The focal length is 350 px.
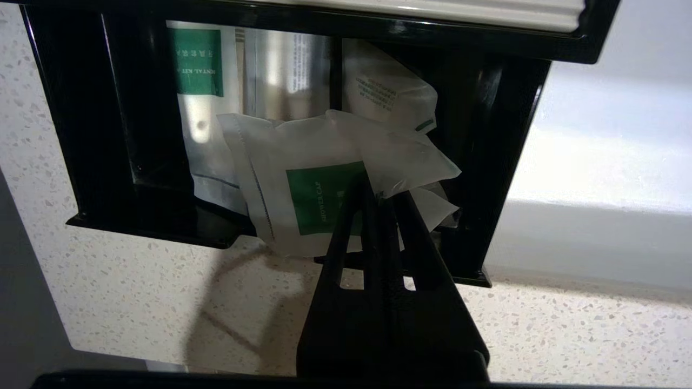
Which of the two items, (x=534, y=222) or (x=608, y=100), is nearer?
(x=608, y=100)

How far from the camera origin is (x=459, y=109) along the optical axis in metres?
0.170

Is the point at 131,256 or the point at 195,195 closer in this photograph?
the point at 195,195

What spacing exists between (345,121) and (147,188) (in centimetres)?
14.3

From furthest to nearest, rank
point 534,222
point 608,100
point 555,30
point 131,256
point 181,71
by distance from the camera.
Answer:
point 131,256 → point 534,222 → point 608,100 → point 181,71 → point 555,30

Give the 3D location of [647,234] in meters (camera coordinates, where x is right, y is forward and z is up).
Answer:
(0.183, 0.216, -0.023)

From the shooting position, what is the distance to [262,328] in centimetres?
27.7

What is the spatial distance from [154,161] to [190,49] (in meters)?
0.079

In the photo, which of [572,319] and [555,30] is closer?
[555,30]

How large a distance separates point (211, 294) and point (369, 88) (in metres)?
0.203

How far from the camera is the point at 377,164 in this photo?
0.132 metres

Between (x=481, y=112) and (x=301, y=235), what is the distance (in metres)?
0.103

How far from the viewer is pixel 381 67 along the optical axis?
14.9 centimetres

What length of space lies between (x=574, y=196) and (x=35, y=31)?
0.910ft

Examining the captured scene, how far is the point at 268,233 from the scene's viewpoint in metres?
0.170

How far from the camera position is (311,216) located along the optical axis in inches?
6.16

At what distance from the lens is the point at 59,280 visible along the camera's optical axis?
0.277 meters

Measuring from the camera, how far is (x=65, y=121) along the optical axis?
16.1 cm

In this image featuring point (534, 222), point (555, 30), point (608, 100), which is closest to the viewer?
point (555, 30)

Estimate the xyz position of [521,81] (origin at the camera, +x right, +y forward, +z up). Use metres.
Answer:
(0.070, 0.142, 0.047)

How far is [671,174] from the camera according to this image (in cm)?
20.0

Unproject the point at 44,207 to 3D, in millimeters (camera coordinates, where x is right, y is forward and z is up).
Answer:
(-215, 246, -7)

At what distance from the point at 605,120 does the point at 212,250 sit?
25.6 centimetres
